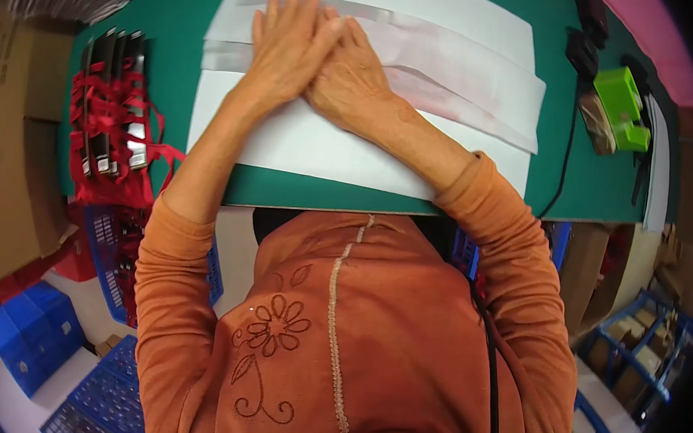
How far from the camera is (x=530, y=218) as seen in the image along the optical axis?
216mm

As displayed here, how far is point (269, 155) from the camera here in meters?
0.277

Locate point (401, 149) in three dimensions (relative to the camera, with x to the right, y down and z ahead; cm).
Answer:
(5.3, -6.3, 23.4)

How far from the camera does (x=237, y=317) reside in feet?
0.665

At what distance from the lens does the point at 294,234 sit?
0.381 metres

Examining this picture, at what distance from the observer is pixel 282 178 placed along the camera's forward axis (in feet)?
0.931

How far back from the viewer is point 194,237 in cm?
21.7

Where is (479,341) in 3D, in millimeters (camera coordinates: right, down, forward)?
(104, 97, 161)

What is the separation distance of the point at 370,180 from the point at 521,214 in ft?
0.555

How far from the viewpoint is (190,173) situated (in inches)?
7.84

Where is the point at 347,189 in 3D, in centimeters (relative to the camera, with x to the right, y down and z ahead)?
(0.1, -3.0, 28.7)

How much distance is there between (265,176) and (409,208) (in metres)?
0.173

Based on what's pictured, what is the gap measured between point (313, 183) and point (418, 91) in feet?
0.528

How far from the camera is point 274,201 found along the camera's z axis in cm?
29.0

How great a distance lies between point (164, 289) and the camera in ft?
0.605
